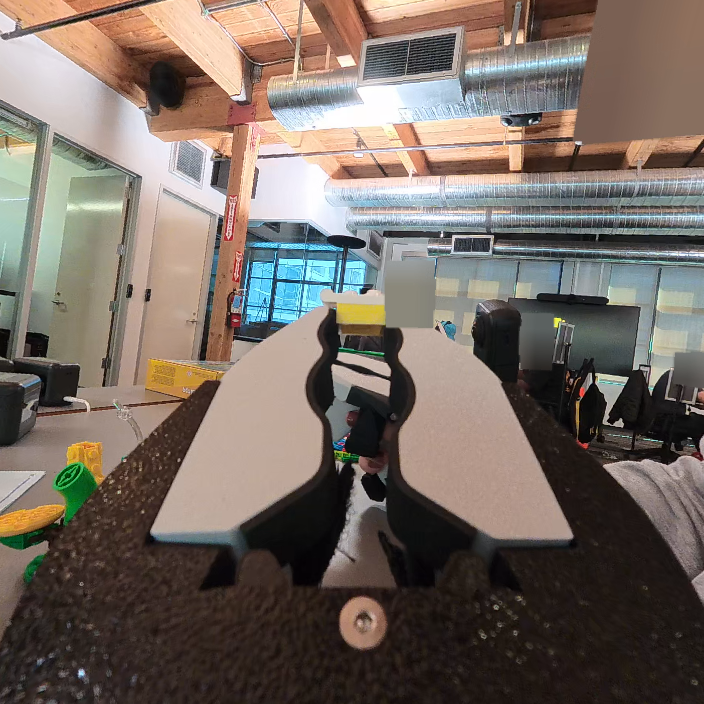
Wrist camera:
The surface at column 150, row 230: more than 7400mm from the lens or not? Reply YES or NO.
NO

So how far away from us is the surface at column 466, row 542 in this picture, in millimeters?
65mm

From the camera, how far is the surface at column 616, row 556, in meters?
0.061m

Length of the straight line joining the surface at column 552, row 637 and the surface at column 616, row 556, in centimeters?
2.0cm

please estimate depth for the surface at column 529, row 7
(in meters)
2.745m

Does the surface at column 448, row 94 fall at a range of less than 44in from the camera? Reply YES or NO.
NO

